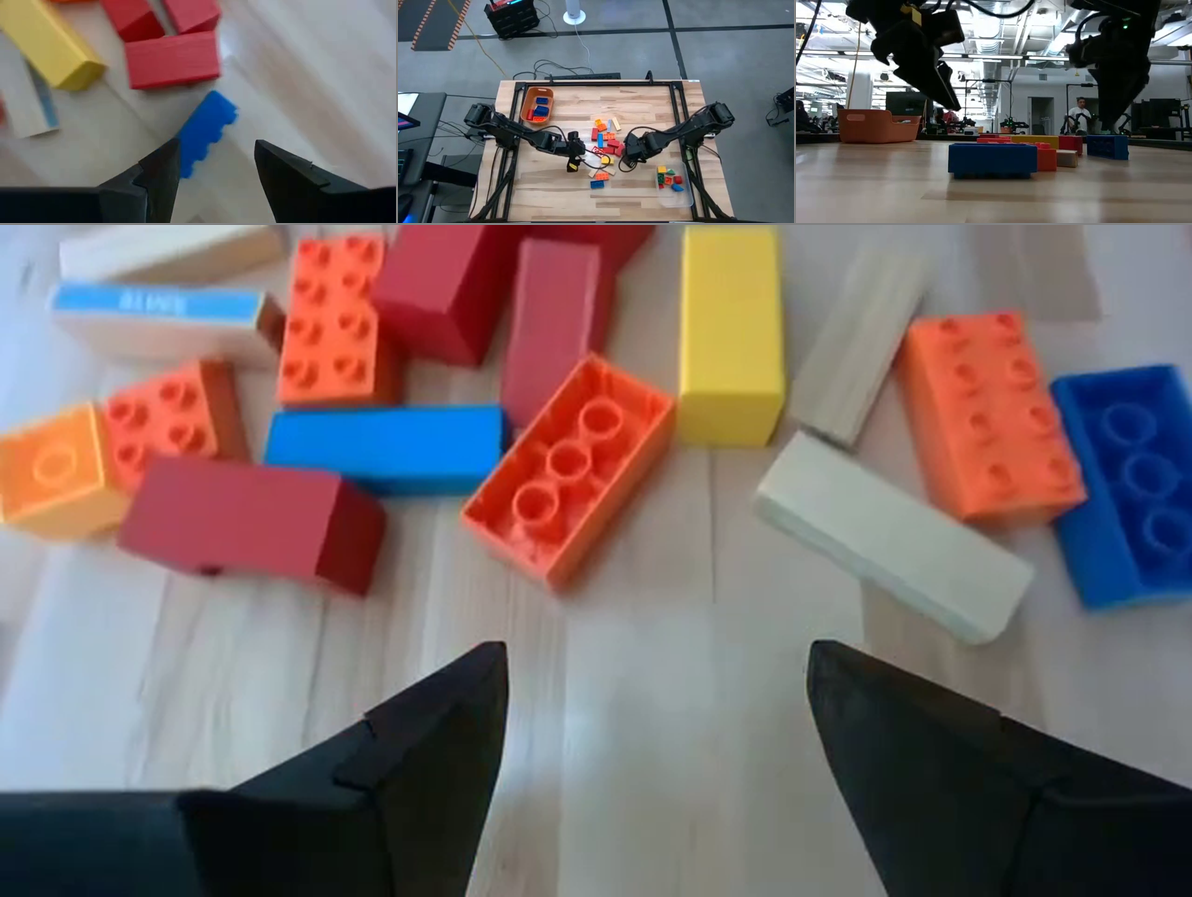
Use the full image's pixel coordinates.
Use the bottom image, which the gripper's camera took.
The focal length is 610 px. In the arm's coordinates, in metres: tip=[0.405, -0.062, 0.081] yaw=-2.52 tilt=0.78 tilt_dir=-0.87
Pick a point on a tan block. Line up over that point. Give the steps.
Tan block: at (891, 562)
Where the gripper would land: (655, 730)
Gap right in the picture: about 0.066 m
Gap up in the picture: about 0.042 m
Picture right, in the arm's axes = (cos(yaw), sin(yaw)) = (cos(-2.52), sin(-2.52)) = (-0.813, -0.582)
Picture up, in the arm's axes = (-sin(yaw), cos(yaw)) = (0.582, -0.813)
Move = gap right * picture right + gap up * picture up = 0.066 * (-0.813, -0.582) + 0.042 * (0.582, -0.813) = (-0.029, -0.073) m
Target = tip + move = (0.405, -0.062) + (-0.029, -0.073) = (0.376, -0.135) m
Length of the move = sqrt((-0.029)^2 + (-0.073)^2) = 0.079 m
Lined up before moving (within 0.02 m)? 0.079 >= 0.02, so no
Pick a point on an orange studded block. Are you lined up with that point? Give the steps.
Orange studded block: at (566, 469)
Where the gripper would land: (655, 730)
Gap right in the picture: about -0.023 m
Gap up in the picture: about 0.072 m
Picture right, in the arm's axes = (cos(yaw), sin(yaw)) = (cos(-2.52), sin(-2.52)) = (-0.813, -0.582)
Picture up, in the arm's axes = (-sin(yaw), cos(yaw)) = (0.582, -0.813)
Move = gap right * picture right + gap up * picture up = -0.023 * (-0.813, -0.582) + 0.072 * (0.582, -0.813) = (0.061, -0.045) m
Target = tip + move = (0.405, -0.062) + (0.061, -0.045) = (0.466, -0.107) m
Length of the move = sqrt(0.061^2 + (-0.045)^2) = 0.076 m
Lined up (within 0.02 m)? 0.076 >= 0.02, so no
